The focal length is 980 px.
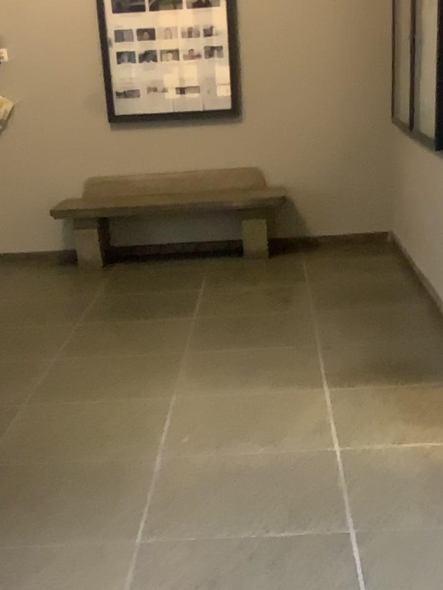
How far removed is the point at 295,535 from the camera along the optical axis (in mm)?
3055

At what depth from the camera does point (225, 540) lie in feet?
10.0

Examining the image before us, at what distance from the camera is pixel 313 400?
13.8ft

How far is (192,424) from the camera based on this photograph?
4039 millimetres

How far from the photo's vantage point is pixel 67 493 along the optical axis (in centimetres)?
347
